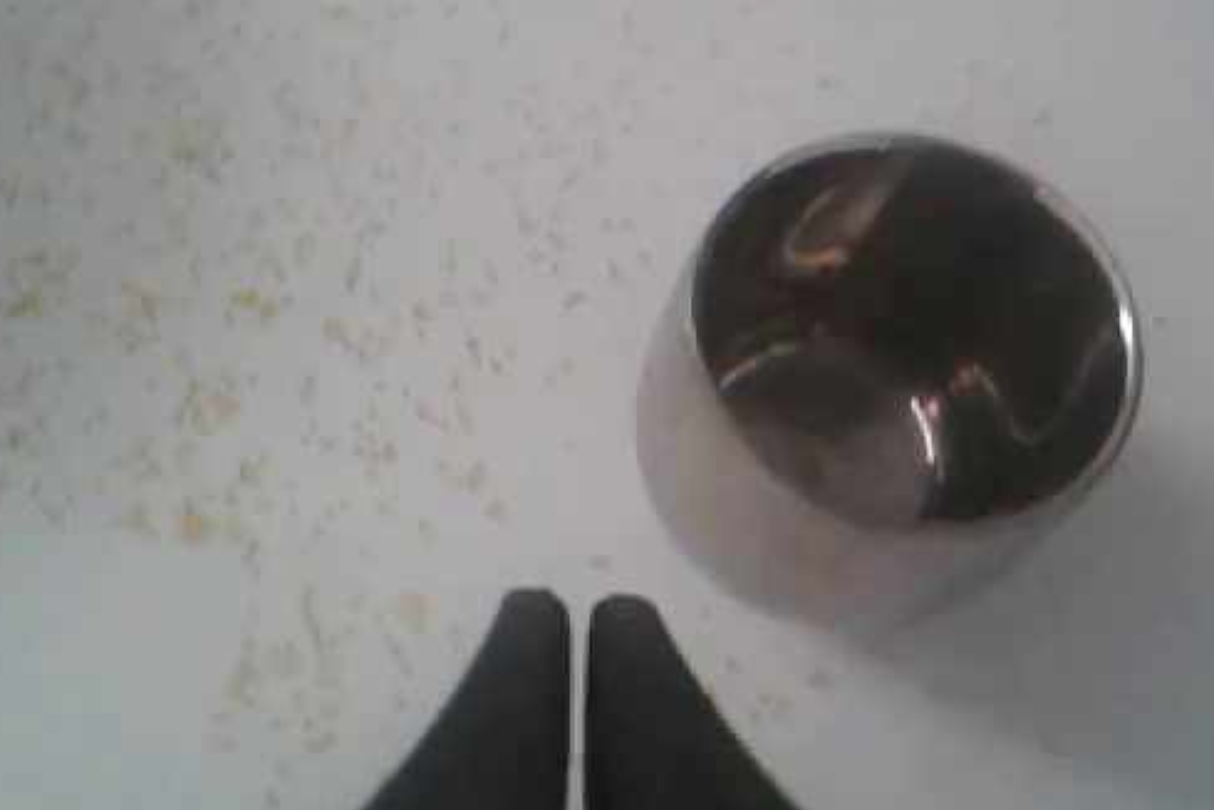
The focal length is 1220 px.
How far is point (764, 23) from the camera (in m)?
0.298
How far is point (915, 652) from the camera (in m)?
0.237
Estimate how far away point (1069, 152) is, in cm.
28.5
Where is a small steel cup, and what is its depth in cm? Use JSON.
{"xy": [890, 380], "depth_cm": 24.8}
